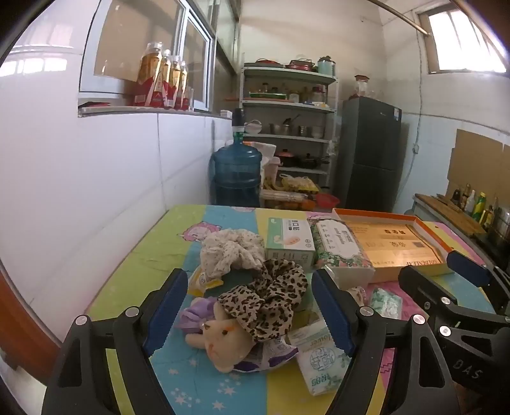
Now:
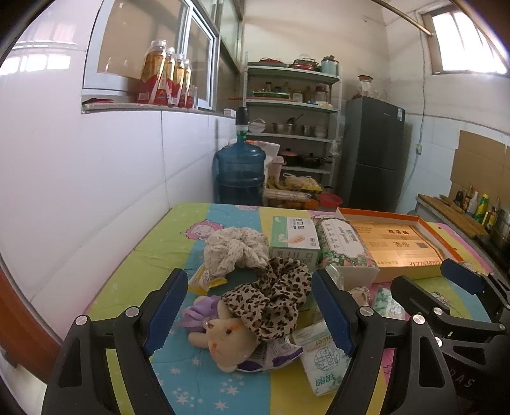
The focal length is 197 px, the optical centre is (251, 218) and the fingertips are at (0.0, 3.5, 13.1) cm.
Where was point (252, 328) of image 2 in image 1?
[248, 328]
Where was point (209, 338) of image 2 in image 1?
[206, 339]
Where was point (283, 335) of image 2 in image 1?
[278, 336]
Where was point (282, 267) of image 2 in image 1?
[277, 268]
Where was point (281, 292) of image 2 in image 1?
[276, 293]
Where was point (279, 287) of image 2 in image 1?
[274, 289]
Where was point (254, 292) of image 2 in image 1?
[250, 293]
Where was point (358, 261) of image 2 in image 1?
[353, 262]
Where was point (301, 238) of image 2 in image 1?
[296, 240]
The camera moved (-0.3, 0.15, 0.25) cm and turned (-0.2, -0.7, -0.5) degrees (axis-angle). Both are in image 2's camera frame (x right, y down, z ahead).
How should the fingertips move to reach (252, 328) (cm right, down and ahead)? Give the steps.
Same point in image 1: (248, 328)
Lens distortion: too large to triangulate
Depth ≈ 15.2 cm
Right of the camera ≈ 0.1 cm
Down from the camera ≈ 9.5 cm
From the fingertips = (right, down, depth) − fingertips = (0.1, 9.5, 15.2) − (0.0, 3.5, 13.1) = (0.1, 6.0, 2.1) cm
Would the fingertips close on that exact spot? no
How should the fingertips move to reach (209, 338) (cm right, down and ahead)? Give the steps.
Same point in image 1: (206, 339)
Lens distortion: too large to triangulate
Depth ≈ 16.3 cm
Right of the camera ≈ -4.1 cm
Down from the camera ≈ 11.7 cm
From the fingertips = (right, down, depth) − fingertips = (-4.1, 11.7, 16.3) − (0.0, 3.5, 13.1) = (-4.1, 8.2, 3.2) cm
Would the fingertips close on that exact spot? no
